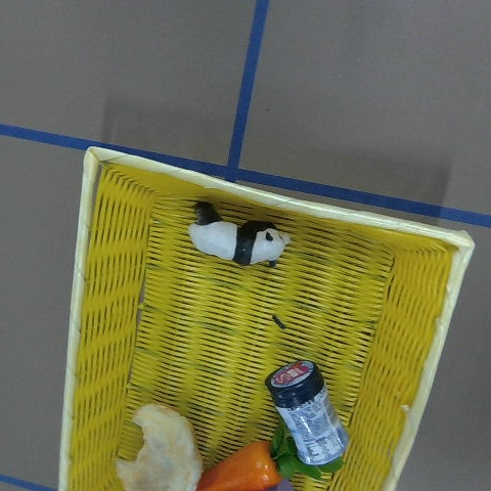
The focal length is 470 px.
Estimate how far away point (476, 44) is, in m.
0.360
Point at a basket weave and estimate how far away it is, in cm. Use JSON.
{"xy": [173, 326], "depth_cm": 45.2}
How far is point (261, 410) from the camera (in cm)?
46.1
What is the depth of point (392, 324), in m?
0.392
